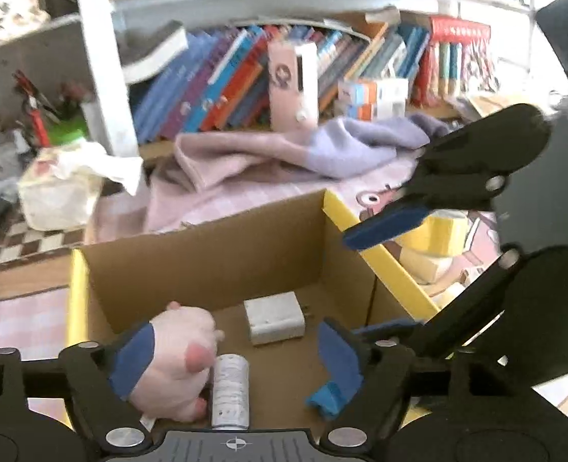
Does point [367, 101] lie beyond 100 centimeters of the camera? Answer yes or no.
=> no
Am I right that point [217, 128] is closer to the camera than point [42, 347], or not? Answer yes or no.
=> no
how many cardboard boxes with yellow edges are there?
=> there is one.
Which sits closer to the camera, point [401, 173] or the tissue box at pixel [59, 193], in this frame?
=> tissue box at pixel [59, 193]
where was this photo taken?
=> indoors, at a cluttered table by a bookshelf
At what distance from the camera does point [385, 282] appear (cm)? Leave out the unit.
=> 28.0
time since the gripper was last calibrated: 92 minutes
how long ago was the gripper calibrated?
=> it was calibrated 92 minutes ago.
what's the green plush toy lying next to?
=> the plush toy is pink, not green; it's next to a clear cylindrical item
